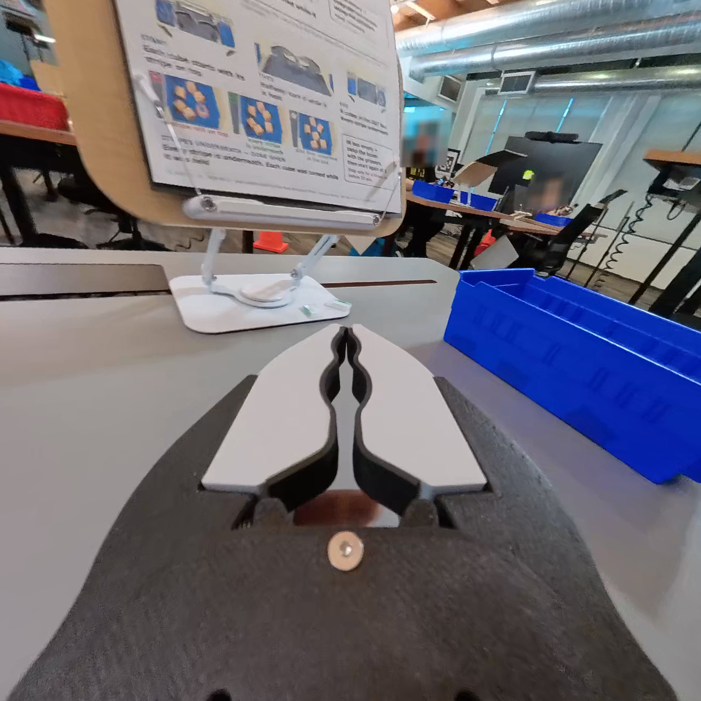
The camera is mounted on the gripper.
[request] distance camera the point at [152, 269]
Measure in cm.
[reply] The camera is 44.6cm from the point at [152, 269].
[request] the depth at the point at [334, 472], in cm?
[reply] 7.6cm or so.
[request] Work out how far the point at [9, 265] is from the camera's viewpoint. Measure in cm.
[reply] 37.1cm from the camera.
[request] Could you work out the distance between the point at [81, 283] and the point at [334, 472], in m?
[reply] ~0.462m
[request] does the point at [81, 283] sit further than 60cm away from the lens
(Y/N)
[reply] N
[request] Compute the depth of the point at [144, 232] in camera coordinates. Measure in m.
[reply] 2.652m, roughly.
